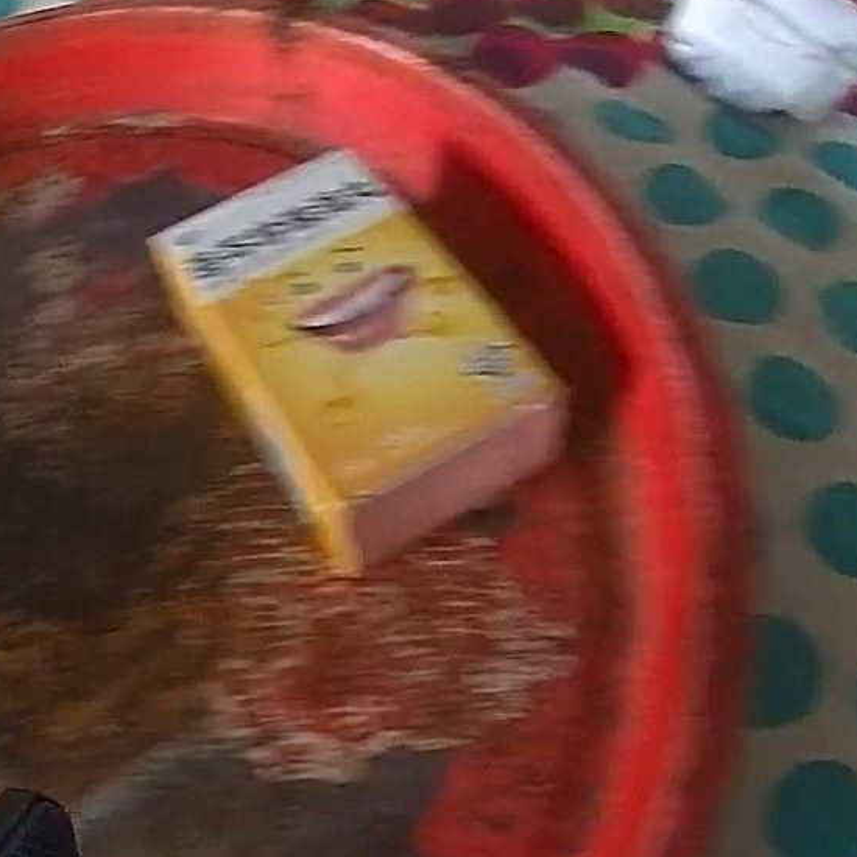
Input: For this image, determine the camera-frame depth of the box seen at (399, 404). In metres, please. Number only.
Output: 0.182
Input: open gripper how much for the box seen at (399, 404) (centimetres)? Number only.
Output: 5.5
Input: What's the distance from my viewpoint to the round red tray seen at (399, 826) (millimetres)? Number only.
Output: 174
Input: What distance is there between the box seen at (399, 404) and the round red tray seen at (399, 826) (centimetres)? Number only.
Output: 8.0
